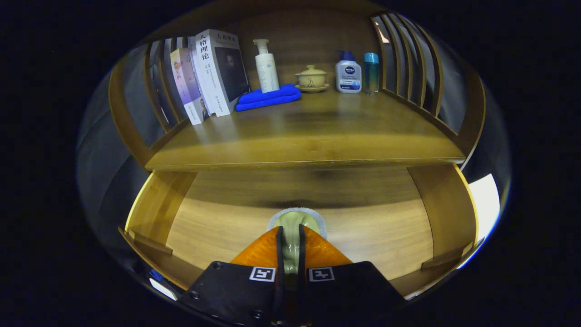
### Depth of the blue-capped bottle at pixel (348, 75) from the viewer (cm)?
Around 25.9 cm

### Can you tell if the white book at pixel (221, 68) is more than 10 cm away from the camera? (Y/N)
Y

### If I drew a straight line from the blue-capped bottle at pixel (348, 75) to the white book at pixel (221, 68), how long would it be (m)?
Around 0.279 m

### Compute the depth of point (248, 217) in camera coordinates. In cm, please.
Around 21.8 cm

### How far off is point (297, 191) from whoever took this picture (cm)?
Around 24.8 cm

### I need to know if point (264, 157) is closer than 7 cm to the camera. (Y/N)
N

